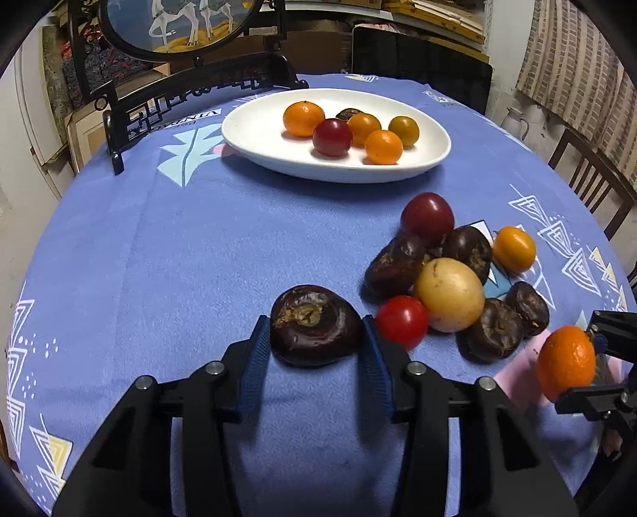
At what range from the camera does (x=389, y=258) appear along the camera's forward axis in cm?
12.4

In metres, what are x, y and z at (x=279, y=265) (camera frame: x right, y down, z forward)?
(-0.023, 0.002, 0.156)

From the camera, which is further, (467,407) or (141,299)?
(141,299)

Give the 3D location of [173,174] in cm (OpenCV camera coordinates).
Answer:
(-15.4, -9.5, 22.3)

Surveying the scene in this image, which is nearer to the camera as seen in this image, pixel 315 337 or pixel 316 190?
pixel 315 337

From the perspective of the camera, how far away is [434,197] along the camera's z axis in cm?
14.8

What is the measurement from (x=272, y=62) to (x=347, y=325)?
0.532 meters

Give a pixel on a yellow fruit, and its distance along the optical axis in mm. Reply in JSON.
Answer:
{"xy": [450, 294], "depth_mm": 108}

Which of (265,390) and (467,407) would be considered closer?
(467,407)

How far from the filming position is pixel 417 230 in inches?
5.85

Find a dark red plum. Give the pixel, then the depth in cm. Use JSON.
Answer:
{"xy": [332, 137], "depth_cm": 20.1}

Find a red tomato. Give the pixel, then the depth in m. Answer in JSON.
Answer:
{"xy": [402, 320], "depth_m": 0.106}

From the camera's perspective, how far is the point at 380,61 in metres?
1.822

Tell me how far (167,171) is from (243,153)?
11.6 centimetres

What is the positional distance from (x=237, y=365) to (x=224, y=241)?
10.7 centimetres

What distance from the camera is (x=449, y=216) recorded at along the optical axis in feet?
0.477

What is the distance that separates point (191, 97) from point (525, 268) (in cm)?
52.2

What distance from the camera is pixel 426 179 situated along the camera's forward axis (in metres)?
0.223

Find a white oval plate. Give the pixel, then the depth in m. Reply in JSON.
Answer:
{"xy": [254, 139], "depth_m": 0.241}

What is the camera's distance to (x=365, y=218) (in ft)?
0.601

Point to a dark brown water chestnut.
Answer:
[316,324]

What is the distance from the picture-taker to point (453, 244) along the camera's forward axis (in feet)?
0.434
